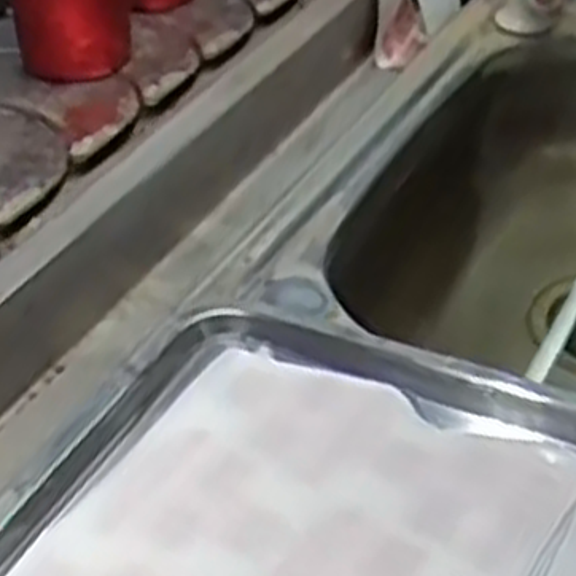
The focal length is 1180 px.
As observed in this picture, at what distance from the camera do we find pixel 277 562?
1.549 feet

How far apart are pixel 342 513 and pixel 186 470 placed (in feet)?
0.226

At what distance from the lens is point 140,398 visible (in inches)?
20.98

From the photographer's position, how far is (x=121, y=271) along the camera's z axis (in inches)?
26.57

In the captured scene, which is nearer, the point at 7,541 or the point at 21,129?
the point at 7,541

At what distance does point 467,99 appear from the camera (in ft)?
2.881

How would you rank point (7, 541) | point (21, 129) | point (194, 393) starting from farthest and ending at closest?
point (21, 129), point (194, 393), point (7, 541)

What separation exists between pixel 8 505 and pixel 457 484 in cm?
19.0

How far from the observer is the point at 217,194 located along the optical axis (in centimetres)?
75.7

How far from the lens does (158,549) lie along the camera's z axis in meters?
0.475

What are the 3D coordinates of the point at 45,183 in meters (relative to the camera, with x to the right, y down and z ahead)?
(-0.136, -0.059, 0.655)

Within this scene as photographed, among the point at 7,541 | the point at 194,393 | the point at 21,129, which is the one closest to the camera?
the point at 7,541

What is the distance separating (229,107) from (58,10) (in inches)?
5.05

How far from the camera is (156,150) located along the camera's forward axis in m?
0.677

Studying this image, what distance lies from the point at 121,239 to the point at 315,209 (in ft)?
0.371

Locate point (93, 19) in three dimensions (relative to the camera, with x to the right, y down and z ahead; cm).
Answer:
(-12.6, -17.3, 75.6)

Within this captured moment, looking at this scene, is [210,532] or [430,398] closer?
[210,532]

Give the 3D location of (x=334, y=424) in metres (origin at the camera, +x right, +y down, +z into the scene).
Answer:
(0.021, 0.061, 0.534)

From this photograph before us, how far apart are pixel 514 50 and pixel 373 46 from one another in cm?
10.4

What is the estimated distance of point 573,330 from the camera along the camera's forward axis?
2.426 feet

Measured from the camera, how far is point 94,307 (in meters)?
0.654

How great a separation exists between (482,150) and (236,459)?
18.81 inches

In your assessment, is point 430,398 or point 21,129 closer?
point 430,398
